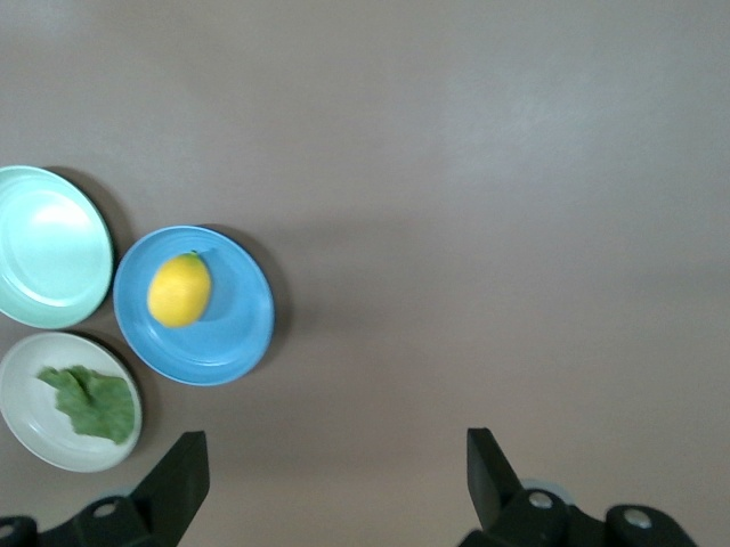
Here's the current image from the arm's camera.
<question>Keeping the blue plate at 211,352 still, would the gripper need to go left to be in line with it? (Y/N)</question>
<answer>Y</answer>
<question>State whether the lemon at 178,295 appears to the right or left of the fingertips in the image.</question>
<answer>left</answer>
